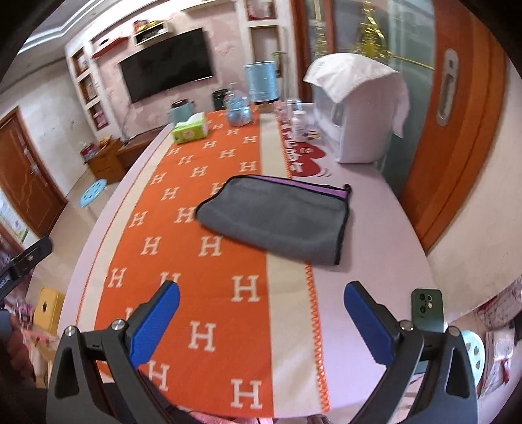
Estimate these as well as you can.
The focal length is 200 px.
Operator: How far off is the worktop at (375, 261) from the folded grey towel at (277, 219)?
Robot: 8.1 in
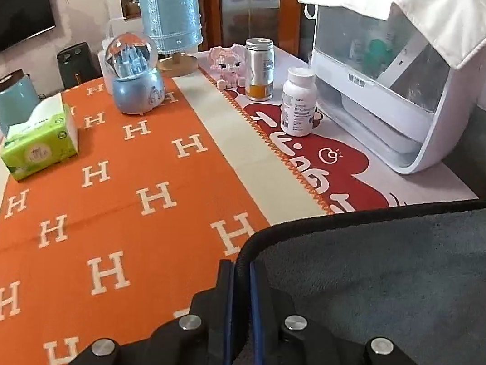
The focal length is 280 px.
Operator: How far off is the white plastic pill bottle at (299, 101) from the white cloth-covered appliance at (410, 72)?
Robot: 6.5 in
